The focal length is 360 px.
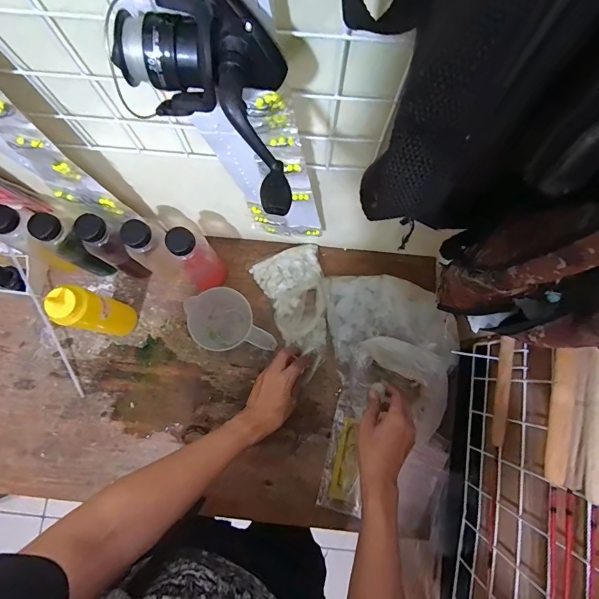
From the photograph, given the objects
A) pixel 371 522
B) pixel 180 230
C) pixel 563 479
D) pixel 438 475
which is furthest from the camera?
pixel 438 475

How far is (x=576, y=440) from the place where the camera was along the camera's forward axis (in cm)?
34.9

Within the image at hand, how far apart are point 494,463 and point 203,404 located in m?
0.486

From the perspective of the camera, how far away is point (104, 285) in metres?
0.705

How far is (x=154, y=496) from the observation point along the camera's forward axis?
414 millimetres

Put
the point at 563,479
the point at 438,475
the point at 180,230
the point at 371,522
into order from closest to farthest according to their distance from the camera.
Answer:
the point at 563,479 → the point at 371,522 → the point at 180,230 → the point at 438,475

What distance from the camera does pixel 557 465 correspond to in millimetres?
349

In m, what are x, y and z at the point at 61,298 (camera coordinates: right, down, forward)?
(-0.331, -0.001, 0.506)

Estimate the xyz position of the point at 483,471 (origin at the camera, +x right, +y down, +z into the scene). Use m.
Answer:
(0.293, 0.275, 0.585)

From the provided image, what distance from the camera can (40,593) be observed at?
28.5 cm

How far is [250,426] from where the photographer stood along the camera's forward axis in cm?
54.8

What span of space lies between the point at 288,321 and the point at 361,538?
33.9 cm

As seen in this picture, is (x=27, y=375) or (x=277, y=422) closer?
(x=277, y=422)

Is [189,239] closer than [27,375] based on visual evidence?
Yes

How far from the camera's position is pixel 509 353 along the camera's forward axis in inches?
21.06

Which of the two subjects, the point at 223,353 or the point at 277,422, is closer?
the point at 277,422

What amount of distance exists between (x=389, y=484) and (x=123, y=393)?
48.2 cm

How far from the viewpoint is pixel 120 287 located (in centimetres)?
70.6

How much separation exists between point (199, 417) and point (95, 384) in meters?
0.201

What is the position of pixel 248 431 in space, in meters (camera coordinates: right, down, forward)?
(-0.076, 0.196, 0.545)

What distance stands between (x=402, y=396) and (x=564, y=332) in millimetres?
292

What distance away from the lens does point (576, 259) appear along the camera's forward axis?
199 millimetres

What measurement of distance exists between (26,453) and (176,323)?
13.35 inches
